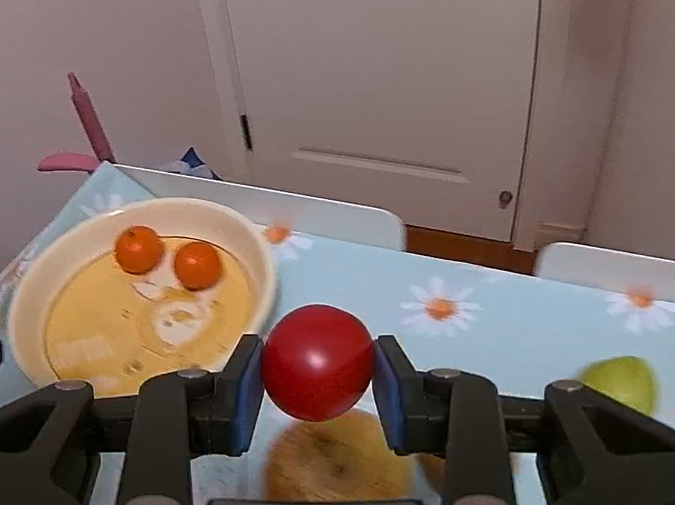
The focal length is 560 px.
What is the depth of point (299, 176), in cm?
162.0
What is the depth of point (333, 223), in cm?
43.3
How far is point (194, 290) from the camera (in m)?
0.408
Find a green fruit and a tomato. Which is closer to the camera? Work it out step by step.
Green fruit: at (625, 378), depth: about 26.6 cm
Tomato: at (316, 365), depth: about 12.7 cm
Comparison: 12.7 < 26.6
Closer to the camera: tomato
